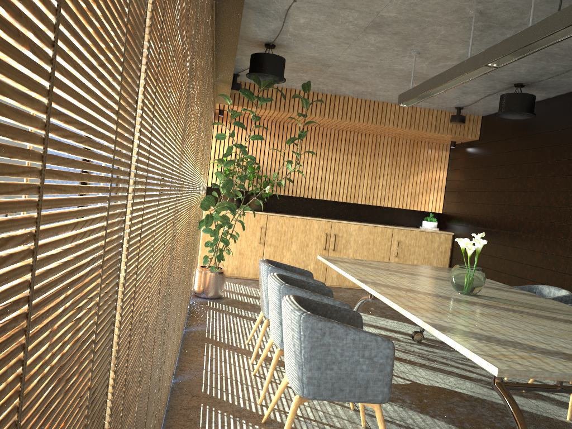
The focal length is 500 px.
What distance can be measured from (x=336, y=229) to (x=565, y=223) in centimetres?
391

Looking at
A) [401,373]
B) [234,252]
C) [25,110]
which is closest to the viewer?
[401,373]

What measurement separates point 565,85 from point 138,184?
7026mm

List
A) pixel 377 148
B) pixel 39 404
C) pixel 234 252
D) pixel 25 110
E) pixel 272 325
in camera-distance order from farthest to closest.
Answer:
1. pixel 377 148
2. pixel 234 252
3. pixel 25 110
4. pixel 272 325
5. pixel 39 404

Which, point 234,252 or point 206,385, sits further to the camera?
point 234,252

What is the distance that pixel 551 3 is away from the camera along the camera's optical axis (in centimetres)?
425

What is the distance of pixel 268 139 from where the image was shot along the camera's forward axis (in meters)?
9.77

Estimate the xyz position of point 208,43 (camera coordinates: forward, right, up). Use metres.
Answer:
(3.83, -0.60, 1.32)

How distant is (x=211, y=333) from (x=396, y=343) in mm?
2201

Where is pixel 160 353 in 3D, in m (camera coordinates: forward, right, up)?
(2.37, -0.60, -0.66)

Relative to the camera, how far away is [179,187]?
2.42 metres

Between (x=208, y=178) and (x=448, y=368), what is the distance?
5.97 metres

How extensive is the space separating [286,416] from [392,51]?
439cm

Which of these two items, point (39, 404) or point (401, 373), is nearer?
point (39, 404)

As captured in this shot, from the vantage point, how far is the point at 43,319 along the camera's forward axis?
568mm

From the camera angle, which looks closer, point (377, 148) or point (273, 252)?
point (273, 252)

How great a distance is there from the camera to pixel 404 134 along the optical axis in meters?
9.68

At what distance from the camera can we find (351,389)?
9.55ft

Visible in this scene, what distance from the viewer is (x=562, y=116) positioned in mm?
7006

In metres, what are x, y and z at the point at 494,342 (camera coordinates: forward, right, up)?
(2.67, 1.12, -0.69)

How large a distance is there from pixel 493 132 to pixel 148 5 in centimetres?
868

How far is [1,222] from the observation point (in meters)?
0.43

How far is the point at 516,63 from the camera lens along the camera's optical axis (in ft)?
19.6
